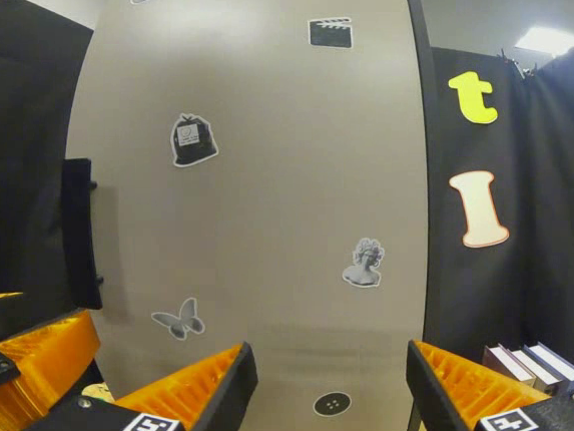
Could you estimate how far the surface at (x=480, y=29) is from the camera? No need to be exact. Around 43 inches
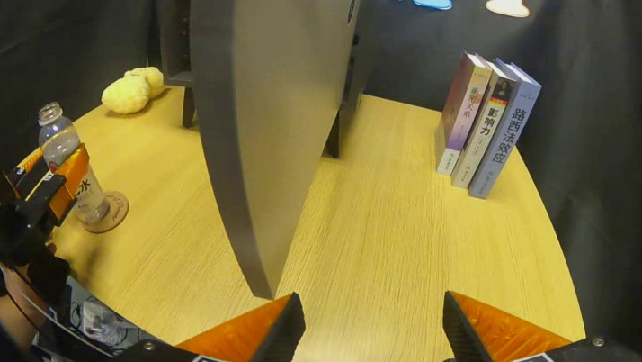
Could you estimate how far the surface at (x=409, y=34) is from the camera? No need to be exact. Around 31 inches
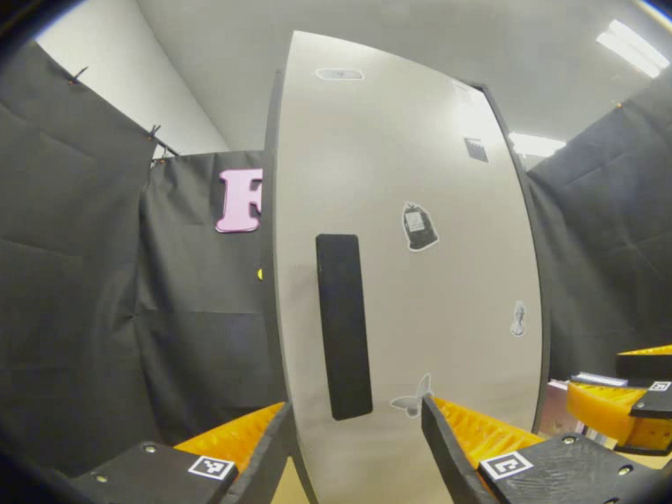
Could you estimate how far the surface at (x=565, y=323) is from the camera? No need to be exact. Around 36 inches
